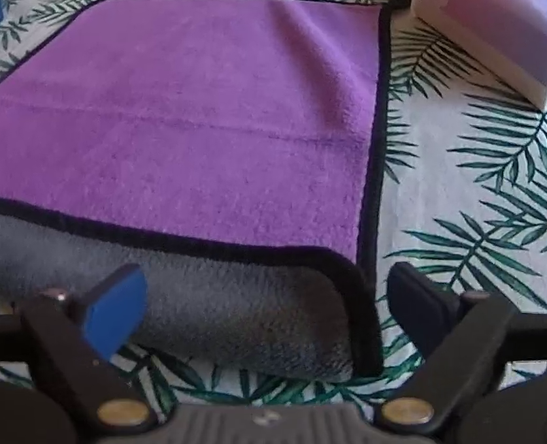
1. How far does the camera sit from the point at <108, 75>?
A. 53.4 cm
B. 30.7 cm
B. 30.7 cm
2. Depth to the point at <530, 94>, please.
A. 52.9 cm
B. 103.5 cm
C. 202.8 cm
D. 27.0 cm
D. 27.0 cm
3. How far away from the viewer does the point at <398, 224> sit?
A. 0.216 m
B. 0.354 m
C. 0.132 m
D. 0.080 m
A. 0.216 m
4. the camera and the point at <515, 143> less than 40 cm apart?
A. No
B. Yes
B. Yes
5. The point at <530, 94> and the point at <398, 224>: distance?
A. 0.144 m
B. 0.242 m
A. 0.144 m
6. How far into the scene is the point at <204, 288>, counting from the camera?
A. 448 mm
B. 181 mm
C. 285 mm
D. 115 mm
B. 181 mm
